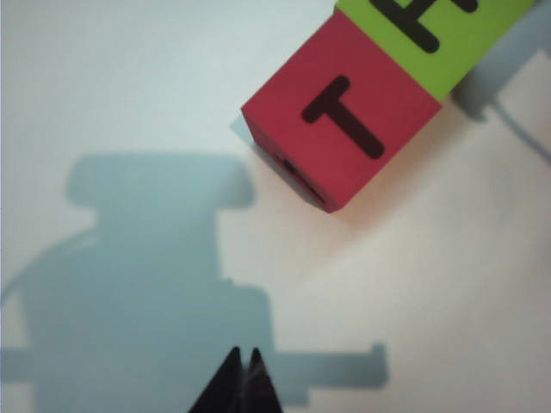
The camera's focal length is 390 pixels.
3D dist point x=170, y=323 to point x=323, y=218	9 cm
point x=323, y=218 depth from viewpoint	18 cm
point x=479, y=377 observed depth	18 cm
